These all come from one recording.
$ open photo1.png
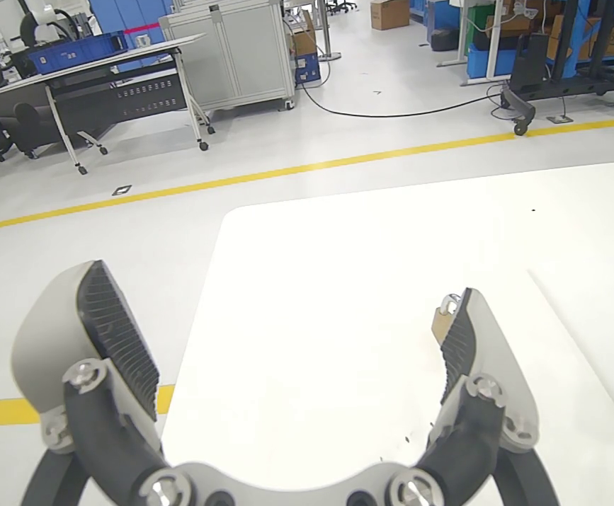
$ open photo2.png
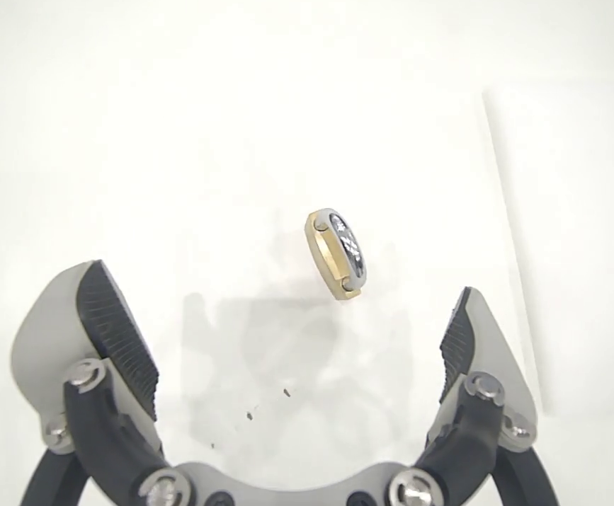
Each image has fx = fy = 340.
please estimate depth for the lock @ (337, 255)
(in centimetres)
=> 16 cm.
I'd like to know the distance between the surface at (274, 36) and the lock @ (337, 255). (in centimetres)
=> 15 cm.
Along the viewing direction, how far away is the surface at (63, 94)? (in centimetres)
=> 20 cm.
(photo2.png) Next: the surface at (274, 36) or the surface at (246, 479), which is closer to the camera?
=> The surface at (246, 479).
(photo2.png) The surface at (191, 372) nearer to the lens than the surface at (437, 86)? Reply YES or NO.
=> YES.
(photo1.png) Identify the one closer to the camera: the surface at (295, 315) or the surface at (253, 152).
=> The surface at (295, 315).
